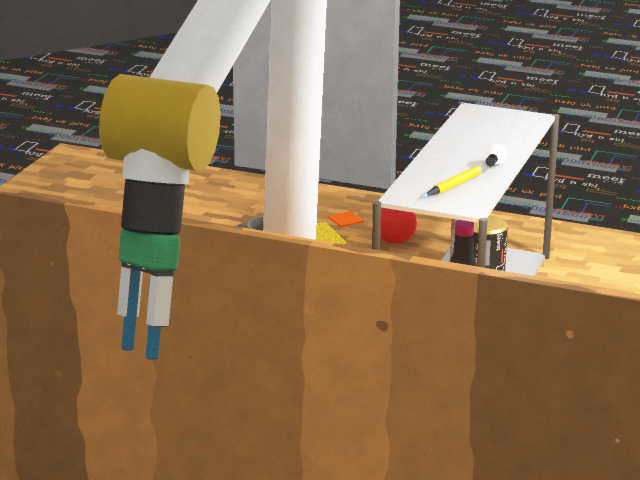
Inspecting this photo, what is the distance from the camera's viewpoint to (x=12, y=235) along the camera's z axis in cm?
242.5

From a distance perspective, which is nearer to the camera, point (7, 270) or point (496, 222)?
point (7, 270)

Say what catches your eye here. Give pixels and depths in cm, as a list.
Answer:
- tile [346, 219]: 321.8 cm

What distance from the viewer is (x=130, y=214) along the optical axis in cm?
200.4

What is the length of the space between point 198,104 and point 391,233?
115.6cm

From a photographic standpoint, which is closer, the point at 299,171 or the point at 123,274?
the point at 123,274

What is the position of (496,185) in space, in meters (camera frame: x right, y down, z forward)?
(0.282, -0.087, 2.674)

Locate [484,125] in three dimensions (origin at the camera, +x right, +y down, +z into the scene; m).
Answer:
(0.286, -0.199, 2.911)

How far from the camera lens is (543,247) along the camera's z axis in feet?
10.06

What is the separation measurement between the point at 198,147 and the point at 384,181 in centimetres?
302.7

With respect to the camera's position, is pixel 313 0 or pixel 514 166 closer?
pixel 313 0

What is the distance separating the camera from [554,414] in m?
2.22

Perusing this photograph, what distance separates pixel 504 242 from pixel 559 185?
2.17m

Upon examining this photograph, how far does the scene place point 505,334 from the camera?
86.52 inches

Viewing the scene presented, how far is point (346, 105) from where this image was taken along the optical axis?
4.95 meters

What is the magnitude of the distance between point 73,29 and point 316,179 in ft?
12.50

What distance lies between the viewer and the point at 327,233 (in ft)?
10.15

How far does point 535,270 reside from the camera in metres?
3.01
